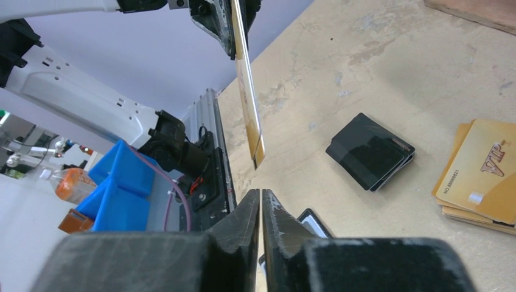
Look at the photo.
sideways move to the gold credit card at column 242, row 74 (mm; count right as positive): -11
sensor-to-gold credit card at column 242, row 74 distance (mm): 170
Euclidean distance to the gold-orange credit card at column 477, row 188 from fingertips (mm): 199
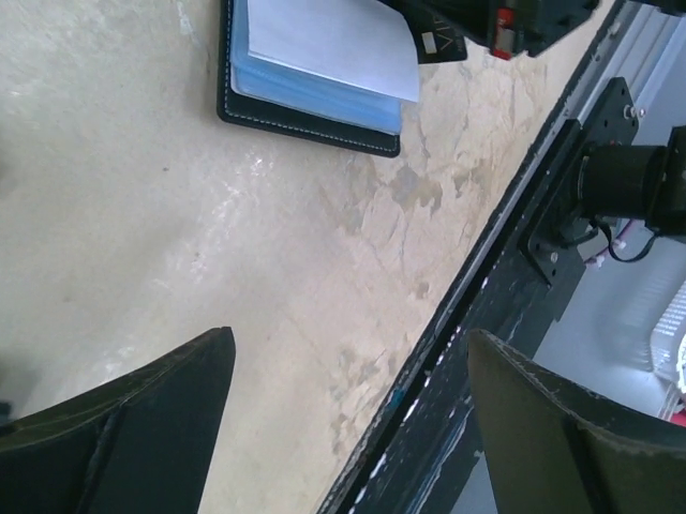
sideways move to the card holder at column 243, row 111 (mm; positive means right): -48
sensor-to-card holder at column 243, row 111 distance (mm): 200
